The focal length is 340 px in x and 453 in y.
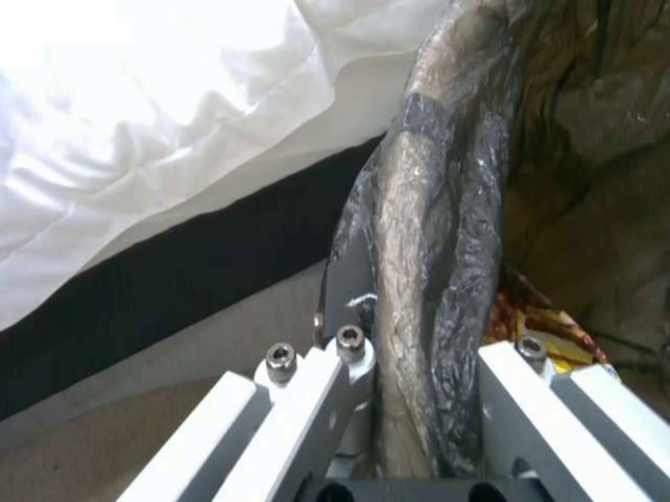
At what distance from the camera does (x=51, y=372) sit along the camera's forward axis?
1.428 feet

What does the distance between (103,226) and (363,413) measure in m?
0.272

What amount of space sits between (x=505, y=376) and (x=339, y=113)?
0.280 meters

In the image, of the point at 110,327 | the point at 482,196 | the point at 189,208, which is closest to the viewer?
the point at 482,196

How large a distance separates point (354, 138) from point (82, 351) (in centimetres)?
39.5

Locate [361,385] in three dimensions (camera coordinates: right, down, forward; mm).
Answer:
(8, 29, 102)

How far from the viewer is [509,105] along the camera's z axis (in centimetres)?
14.0

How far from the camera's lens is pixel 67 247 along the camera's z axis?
0.273 metres

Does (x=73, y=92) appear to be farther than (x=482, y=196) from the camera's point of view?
Yes

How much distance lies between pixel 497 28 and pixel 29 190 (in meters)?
0.299

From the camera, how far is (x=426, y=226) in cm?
11.5

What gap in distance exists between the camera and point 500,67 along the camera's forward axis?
14.1 centimetres

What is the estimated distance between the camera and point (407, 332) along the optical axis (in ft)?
0.351

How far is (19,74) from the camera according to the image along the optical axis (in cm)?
21.3

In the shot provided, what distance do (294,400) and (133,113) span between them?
233 mm

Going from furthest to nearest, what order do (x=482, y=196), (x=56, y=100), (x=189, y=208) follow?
(x=189, y=208) > (x=56, y=100) > (x=482, y=196)

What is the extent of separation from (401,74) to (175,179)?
220 millimetres

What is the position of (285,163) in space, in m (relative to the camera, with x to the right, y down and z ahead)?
(-0.051, -0.071, 0.354)

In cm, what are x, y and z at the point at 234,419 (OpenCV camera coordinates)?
(-2.4, 2.9, 8.1)

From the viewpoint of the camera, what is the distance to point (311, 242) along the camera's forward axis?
0.458m

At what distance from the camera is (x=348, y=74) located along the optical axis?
1.004 feet

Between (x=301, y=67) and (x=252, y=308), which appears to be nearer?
(x=301, y=67)

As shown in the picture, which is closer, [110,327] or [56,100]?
[56,100]
